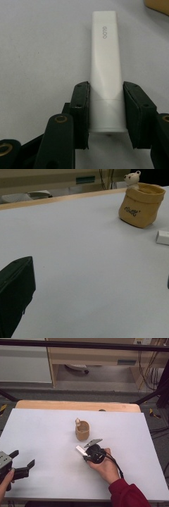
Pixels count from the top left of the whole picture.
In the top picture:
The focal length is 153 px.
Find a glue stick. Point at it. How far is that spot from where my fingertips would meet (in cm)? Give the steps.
Where the fingertips would meet: at (104, 96), depth ≈ 11.2 cm
Glue stick: at (105, 60), depth ≈ 8.8 cm
Forward = object depth - fingertip depth = 8.8 - 11.2 = -2.4 cm
Right of the fingertips ≈ -0.2 cm
Down from the fingertips ≈ -2.2 cm
Straight-line distance = sqrt(forward^2 + right^2 + down^2) = sqrt((-2.4)^2 + (-0.2)^2 + (-2.2)^2) = 3.3 cm
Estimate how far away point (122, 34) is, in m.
0.130
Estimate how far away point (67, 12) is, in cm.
13.8
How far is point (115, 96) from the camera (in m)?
0.079
